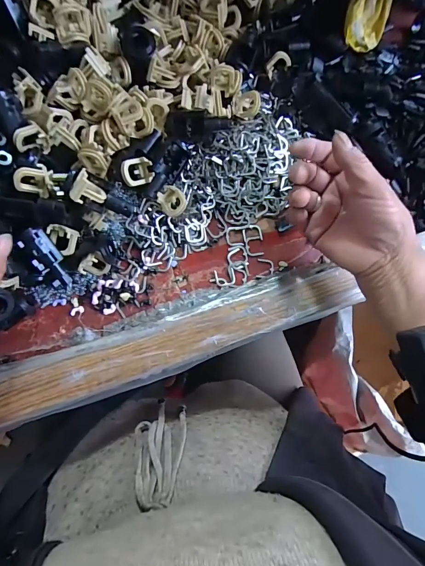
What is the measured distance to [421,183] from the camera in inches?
13.36

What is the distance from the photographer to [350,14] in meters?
0.343

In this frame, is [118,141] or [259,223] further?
[259,223]

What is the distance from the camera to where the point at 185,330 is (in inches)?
11.74

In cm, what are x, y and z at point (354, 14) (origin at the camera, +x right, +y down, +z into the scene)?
(14.2, -26.9, 34.0)

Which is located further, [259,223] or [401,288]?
[259,223]

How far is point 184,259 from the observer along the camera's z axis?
1.051 ft

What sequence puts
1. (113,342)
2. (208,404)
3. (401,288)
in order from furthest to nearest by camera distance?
(208,404) → (113,342) → (401,288)

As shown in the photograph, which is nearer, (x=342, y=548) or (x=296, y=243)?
(x=342, y=548)

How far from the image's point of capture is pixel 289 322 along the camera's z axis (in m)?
0.309

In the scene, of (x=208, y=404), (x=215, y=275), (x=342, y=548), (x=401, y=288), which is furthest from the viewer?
(x=208, y=404)

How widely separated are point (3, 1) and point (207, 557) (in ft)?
1.304

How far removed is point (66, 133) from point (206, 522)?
0.286 meters

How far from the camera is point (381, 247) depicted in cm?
25.3

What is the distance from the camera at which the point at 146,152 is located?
0.960 feet

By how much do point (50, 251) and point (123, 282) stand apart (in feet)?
0.215

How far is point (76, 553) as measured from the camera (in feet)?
0.514

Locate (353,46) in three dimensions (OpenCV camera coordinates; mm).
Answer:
(146, -246, 354)

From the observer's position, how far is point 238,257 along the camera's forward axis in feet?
1.066

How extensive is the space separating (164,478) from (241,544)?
121 mm

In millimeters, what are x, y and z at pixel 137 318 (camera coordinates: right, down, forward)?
(-68, 32, 308)

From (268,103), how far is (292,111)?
0.026 metres

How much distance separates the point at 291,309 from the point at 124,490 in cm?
19.9
